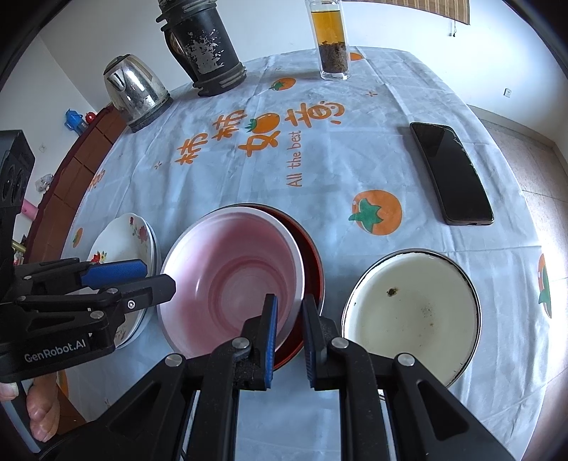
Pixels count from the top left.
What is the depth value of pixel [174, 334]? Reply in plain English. It's about 135 mm away.
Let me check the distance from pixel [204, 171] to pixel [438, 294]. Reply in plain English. roughly 316 mm
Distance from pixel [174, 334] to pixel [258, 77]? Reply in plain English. roughly 535 mm
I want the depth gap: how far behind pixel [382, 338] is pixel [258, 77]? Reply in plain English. Roughly 245 mm farther from the camera.
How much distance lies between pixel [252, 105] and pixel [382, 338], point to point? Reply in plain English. 406 mm
